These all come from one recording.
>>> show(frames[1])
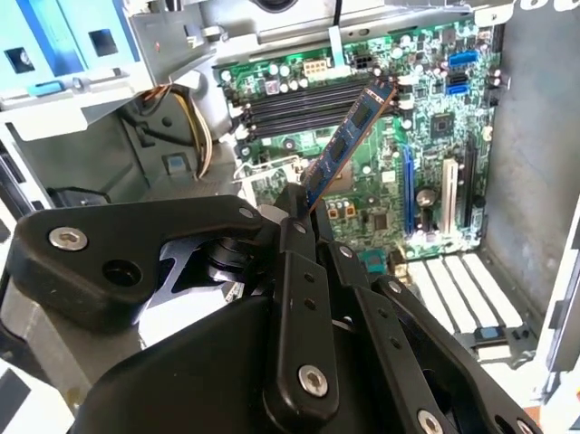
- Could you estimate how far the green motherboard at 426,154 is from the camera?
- approx. 35.4 cm
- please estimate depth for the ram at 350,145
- approx. 13.8 cm
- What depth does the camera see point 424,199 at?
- approx. 37.4 cm
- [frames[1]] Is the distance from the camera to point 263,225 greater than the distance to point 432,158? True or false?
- false
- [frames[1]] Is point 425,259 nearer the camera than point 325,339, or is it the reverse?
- point 325,339
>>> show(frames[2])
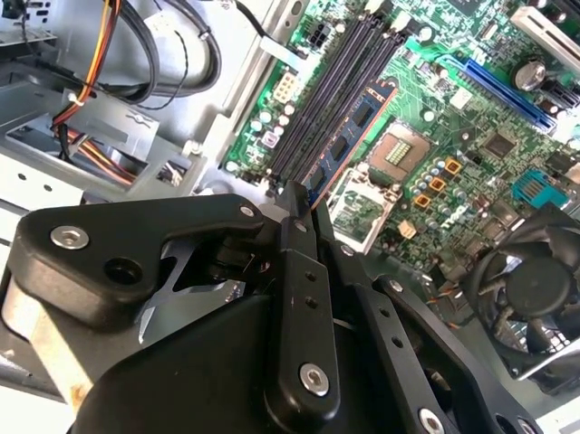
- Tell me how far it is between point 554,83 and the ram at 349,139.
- approx. 21.2 cm
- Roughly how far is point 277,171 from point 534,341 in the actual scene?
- approx. 21.2 cm
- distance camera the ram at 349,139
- approx. 14.7 cm
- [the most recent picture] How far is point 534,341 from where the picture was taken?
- approx. 22.2 cm
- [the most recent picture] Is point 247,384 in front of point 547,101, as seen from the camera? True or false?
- true
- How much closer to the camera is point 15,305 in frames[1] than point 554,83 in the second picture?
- 19.0 cm
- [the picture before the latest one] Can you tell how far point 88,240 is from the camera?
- approx. 7.2 cm
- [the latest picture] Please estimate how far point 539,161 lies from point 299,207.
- approx. 25.8 cm
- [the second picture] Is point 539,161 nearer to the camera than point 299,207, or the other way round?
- point 299,207
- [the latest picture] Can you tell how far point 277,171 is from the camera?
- approx. 29.3 cm
